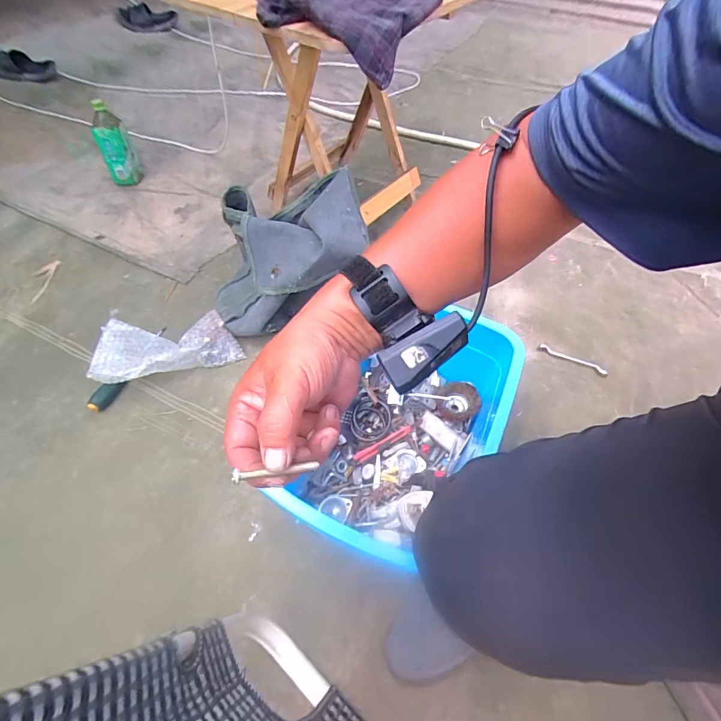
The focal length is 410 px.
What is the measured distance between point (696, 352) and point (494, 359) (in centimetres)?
50.2

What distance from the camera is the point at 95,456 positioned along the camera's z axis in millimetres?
721

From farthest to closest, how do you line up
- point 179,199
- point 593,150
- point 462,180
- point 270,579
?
point 179,199
point 270,579
point 462,180
point 593,150

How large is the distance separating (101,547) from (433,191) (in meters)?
0.702

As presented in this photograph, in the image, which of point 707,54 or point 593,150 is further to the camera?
point 593,150

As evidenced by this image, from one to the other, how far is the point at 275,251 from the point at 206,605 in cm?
57.6

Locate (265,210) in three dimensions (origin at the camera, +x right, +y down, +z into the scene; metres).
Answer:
(-0.274, -0.431, 1.194)

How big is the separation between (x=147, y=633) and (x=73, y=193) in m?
1.199

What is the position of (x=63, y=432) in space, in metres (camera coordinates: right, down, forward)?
(-0.538, 0.131, 0.752)

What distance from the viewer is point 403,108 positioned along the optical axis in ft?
5.048

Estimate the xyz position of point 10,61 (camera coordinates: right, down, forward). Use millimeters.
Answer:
(-1302, -1112, 1542)

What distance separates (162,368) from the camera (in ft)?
2.589

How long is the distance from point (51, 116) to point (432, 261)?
178.9 cm

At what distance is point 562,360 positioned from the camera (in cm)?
85.0

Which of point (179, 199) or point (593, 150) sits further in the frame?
point (179, 199)

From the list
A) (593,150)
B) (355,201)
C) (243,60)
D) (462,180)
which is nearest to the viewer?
(593,150)

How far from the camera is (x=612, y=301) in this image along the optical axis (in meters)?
0.939

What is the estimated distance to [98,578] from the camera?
62.3 cm

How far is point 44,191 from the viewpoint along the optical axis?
3.963 feet

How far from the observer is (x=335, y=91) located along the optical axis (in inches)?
62.31

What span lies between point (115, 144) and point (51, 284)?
1.465 feet

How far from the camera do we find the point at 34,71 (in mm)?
1571

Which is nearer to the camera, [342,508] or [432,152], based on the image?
[342,508]
